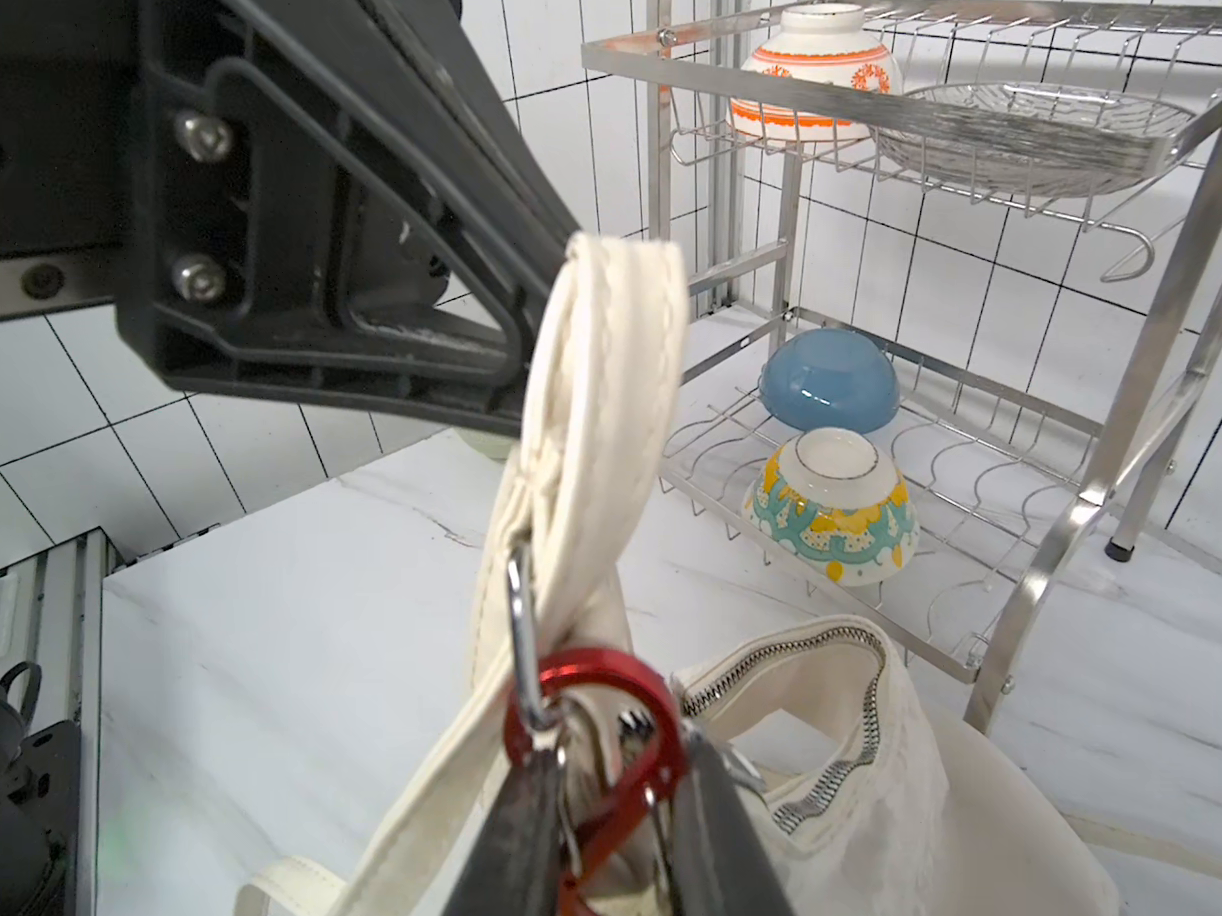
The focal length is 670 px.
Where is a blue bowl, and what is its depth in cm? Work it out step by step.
Location: (825, 376)
Edges: (762, 377), (897, 382)
Apparent size = √((897 − 762)² + (382 − 377)²) = 135 px
True size ≈ 10.6 cm
Distance from the camera = focal length × true size ÷ apparent size = 670 × 10.6 ÷ 135 = 52.6 cm
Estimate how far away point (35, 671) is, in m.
0.48
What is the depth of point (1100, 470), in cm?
32.0
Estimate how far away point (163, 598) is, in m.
0.54
